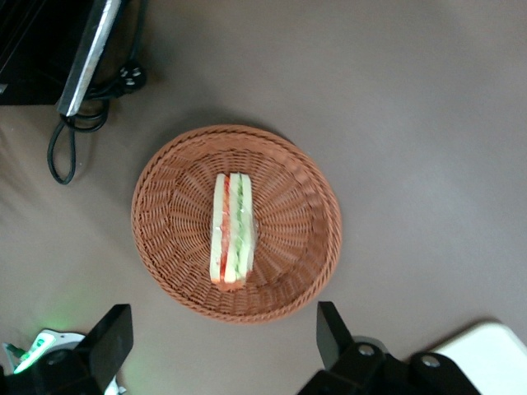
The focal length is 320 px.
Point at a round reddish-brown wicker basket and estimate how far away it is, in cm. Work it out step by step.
Location: (297, 211)
Opposite edges: (132, 224), (341, 224)
Apparent size = 341 - 132 = 209 px
Physical size ~ 28.9 cm
Distance = focal length * physical size / apparent size = 320 * 28.9 / 209 = 44.2 cm
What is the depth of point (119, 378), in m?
0.62
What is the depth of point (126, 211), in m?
0.51
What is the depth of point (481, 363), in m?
0.51
